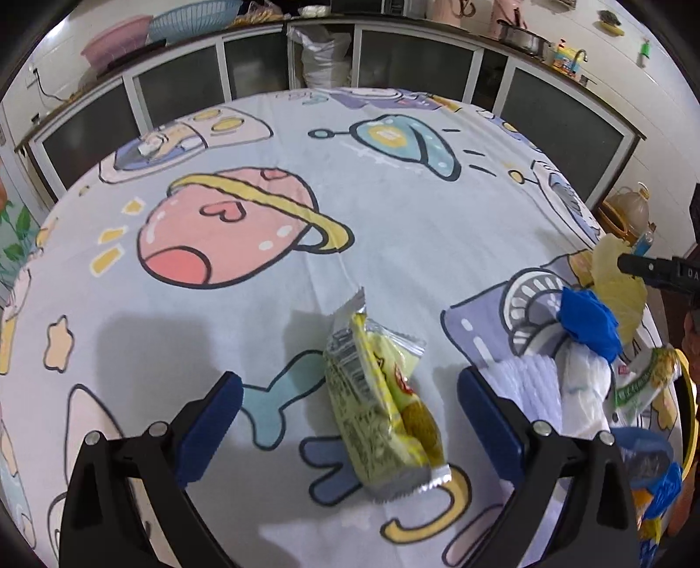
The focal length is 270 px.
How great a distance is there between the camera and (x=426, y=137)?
0.29m

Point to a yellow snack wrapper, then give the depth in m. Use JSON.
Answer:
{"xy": [385, 411], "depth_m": 0.089}

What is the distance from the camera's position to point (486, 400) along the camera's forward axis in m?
0.08

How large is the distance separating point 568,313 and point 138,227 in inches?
13.73

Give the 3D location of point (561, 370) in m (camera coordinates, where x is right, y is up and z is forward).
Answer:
(0.145, -0.050, 0.138)

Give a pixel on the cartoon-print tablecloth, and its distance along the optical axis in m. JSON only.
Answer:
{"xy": [306, 227], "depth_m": 0.187}

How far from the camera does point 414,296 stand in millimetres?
164

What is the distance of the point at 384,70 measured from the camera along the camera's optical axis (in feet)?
3.08

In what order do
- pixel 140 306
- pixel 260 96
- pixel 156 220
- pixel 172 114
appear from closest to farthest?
pixel 140 306 < pixel 156 220 < pixel 260 96 < pixel 172 114

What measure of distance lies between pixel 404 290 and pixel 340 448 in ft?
0.33

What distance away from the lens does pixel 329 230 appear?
0.616 ft

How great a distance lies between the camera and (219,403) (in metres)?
0.09

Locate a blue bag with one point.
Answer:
[589, 321]

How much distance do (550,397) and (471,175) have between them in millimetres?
235

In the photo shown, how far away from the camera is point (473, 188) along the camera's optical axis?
0.24m

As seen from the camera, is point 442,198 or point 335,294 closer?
point 335,294

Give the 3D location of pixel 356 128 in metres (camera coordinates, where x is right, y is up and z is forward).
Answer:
(0.008, 0.206, 0.282)

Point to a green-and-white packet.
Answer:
[643, 385]

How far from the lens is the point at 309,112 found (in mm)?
307

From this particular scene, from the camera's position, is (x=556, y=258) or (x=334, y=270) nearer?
(x=334, y=270)

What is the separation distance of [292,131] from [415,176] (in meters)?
0.16
